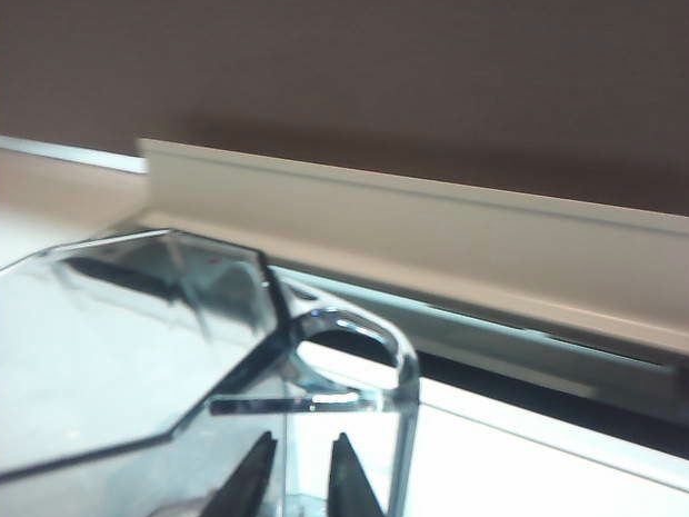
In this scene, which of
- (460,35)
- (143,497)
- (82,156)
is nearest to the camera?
(143,497)

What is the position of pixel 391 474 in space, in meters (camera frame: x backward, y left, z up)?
(-0.187, -0.017, -0.079)

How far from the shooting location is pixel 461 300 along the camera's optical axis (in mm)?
277

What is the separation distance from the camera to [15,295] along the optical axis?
302mm

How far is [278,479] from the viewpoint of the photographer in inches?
7.35

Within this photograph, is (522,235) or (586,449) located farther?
(522,235)

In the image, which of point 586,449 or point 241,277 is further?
point 241,277

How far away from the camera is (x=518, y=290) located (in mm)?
279

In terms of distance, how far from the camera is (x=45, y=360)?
25.0 centimetres

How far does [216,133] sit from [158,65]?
0.062m

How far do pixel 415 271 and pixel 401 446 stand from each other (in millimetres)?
127

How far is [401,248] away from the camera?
306mm

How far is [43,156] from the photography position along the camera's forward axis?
0.519 meters

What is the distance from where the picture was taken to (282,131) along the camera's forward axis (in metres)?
0.352

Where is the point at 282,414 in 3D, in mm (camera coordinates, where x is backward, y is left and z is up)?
(-213, 26, -65)

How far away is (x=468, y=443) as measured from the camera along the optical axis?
196 millimetres

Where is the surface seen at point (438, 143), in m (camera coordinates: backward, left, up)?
(-0.302, -0.056, 0.069)

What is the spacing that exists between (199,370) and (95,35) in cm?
29.0

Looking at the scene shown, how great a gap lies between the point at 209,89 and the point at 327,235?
0.139 metres

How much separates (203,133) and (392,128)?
0.157m

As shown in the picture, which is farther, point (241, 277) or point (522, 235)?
point (241, 277)

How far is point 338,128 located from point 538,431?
0.709 ft

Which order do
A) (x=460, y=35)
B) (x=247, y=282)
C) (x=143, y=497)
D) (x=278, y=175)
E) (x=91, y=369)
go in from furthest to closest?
(x=278, y=175) > (x=247, y=282) > (x=460, y=35) > (x=91, y=369) > (x=143, y=497)
